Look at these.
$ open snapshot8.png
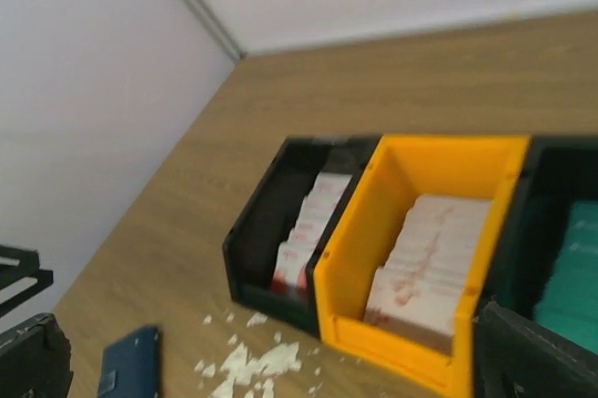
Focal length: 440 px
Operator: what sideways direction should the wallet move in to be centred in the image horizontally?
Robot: right
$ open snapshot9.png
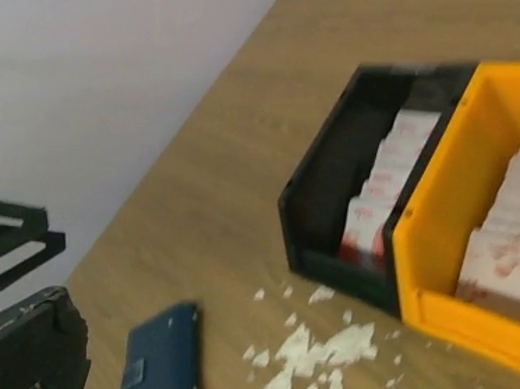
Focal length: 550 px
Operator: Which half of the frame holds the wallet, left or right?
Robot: left
